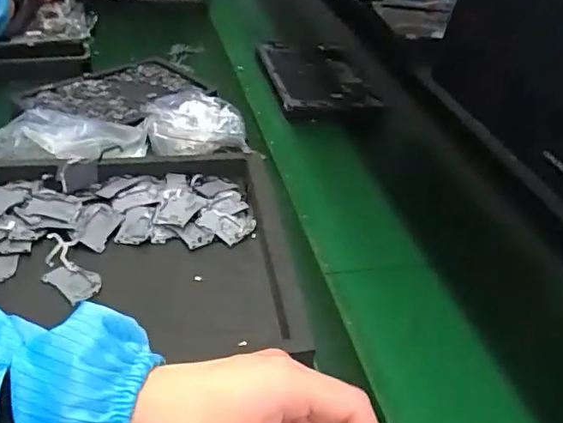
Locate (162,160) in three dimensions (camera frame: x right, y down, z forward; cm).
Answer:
(-13.8, -5.9, 61.8)

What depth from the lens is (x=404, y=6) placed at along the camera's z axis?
1.320m

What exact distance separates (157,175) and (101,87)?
9.87 inches

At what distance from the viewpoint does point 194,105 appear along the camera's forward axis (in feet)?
2.219

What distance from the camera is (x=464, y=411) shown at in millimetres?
457

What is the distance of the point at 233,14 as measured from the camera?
1.138 meters

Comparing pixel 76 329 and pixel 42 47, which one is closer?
pixel 76 329

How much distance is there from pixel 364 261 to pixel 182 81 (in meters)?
0.424

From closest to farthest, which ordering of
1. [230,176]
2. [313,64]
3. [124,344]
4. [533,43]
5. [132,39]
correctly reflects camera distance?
[124,344], [230,176], [533,43], [313,64], [132,39]

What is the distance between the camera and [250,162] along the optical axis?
2.060ft

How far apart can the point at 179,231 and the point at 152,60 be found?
1.375ft

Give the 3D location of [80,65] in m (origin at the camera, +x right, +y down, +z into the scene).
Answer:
(-0.302, -0.218, 0.806)

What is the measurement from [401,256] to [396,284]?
4.2 cm

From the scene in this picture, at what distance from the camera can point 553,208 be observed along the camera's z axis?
2.206 feet

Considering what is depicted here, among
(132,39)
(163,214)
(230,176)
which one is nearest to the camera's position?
(163,214)

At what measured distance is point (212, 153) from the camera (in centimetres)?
63.4

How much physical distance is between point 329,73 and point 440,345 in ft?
1.859

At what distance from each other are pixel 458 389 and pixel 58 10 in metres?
0.821

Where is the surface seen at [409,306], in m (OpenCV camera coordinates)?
(0.128, 0.095, 0.531)

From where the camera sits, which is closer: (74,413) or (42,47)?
(74,413)

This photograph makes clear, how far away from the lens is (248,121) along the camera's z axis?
0.743 m

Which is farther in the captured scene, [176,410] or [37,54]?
[37,54]

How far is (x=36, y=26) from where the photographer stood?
0.827 metres
